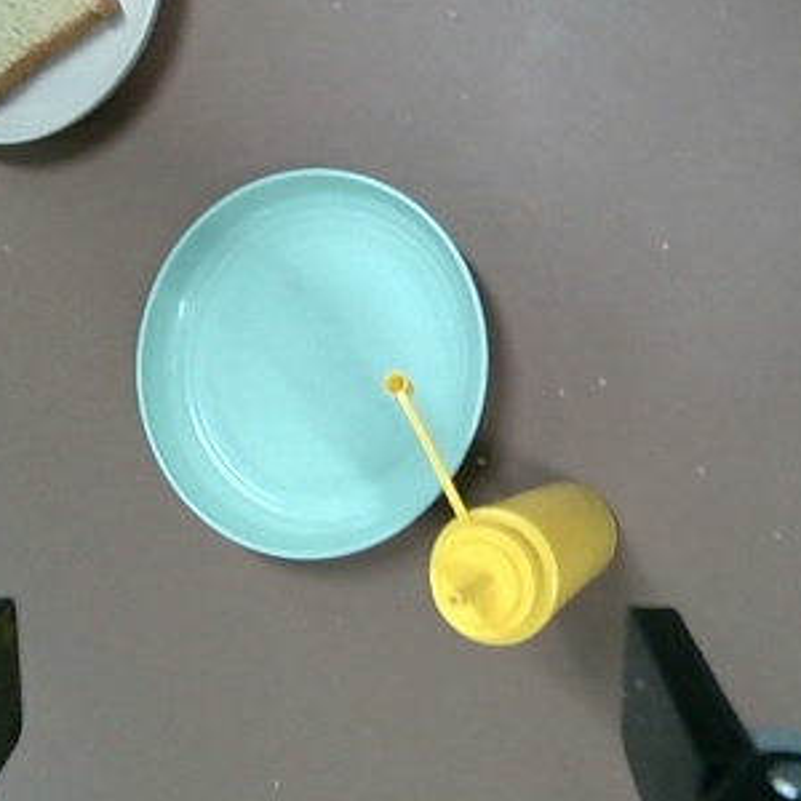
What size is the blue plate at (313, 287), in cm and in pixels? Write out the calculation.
True size ≈ 19.6 cm
Edges: (312, 172), (312, 556)
Apparent size = 556 − 172 = 384 px
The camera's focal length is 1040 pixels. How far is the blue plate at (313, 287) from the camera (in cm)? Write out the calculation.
Depth = focal length × true size ÷ apparent size = 1040 × 19.6 ÷ 384 = 53.1 cm
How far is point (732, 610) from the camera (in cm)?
46.3
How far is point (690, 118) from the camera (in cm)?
50.1
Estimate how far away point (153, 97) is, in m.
0.617
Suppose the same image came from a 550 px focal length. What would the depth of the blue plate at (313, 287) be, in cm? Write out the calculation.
Depth = focal length × true size ÷ apparent size = 550 × 19.6 ÷ 384 = 28.1 cm
